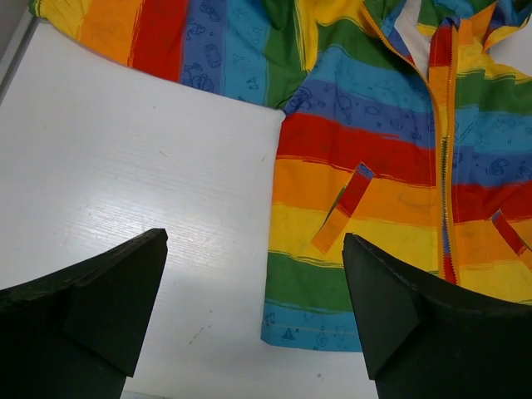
To sit at the horizontal centre of the frame, the jacket at (411, 162) should move left.
Best lateral move for the gripper to line up with the orange zipper at (444, 183): right.
